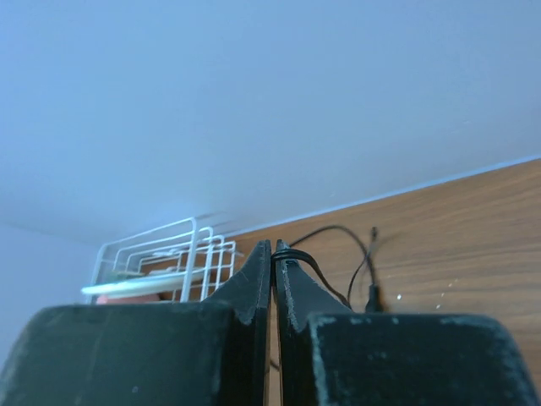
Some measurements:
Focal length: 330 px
**Estimate the distance from the camera to the point at <210, 194>. Use inches. Answer in JSON.**
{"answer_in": 17.9}

**Looking at this photo, what's the depth of the point at <252, 114> (inches)? Answer in JSON.**
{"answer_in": 11.3}

**How far off is the point at <56, 62> from the point at <427, 224> (inches)? Answer in JSON.**
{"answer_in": 15.6}

**How far are the point at <281, 77> and the point at <516, 299> from each other (inches)? Answer in JSON.**
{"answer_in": 12.0}

**is the point at <427, 224> further away than 36 inches from cam
Answer in JSON.**
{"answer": false}

